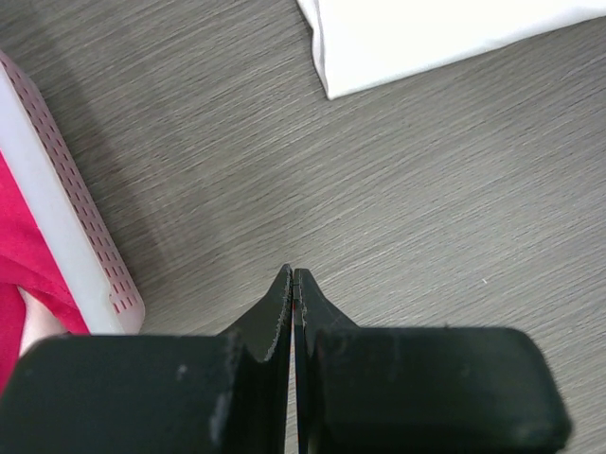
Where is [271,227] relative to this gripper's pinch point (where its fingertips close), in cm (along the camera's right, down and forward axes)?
(-2.0, -1.9, 11.3)

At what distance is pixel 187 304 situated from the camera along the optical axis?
0.27 metres

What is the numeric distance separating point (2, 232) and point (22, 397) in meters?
0.19

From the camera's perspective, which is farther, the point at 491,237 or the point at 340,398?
the point at 491,237

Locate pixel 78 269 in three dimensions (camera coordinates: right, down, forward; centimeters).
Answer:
(-9.8, 1.7, 16.0)

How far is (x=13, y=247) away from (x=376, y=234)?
210 mm

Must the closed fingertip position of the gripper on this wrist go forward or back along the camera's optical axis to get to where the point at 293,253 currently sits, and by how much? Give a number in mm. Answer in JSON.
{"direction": "forward", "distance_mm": 113}

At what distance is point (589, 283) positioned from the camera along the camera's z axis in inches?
10.19

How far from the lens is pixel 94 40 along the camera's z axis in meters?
0.26

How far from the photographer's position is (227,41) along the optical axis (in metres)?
0.26

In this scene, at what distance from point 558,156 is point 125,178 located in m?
0.30

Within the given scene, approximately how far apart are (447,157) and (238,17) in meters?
0.18

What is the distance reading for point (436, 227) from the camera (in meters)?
0.26

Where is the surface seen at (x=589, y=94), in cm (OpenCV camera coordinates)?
(19.8, -9.4, 25.4)

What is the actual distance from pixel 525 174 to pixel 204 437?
0.29 meters

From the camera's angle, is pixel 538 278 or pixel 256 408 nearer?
pixel 256 408

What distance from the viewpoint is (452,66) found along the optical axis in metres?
0.26

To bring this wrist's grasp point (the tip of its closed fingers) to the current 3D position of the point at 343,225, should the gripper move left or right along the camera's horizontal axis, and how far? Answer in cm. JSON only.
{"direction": "right", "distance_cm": 3.1}

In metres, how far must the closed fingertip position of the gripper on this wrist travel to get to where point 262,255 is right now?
0.12

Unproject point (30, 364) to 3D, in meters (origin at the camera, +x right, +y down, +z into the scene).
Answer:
(-0.024, 0.012, 0.032)

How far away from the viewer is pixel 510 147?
0.26 m

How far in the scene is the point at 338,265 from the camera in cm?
26.2

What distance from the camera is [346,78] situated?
243mm

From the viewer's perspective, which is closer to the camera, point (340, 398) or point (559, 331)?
point (340, 398)

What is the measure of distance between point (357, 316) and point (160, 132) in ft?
0.62
